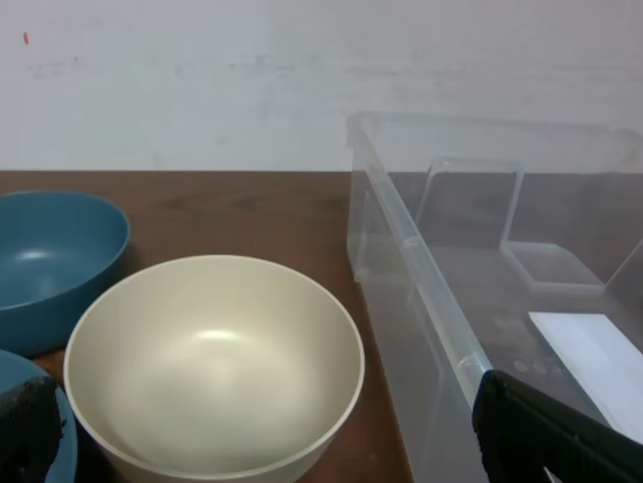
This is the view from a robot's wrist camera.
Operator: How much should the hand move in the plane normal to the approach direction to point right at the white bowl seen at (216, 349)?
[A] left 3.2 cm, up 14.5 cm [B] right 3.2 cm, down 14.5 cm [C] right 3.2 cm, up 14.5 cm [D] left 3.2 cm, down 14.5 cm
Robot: [D]
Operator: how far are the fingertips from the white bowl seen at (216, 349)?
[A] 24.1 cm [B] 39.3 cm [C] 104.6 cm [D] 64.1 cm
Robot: [A]
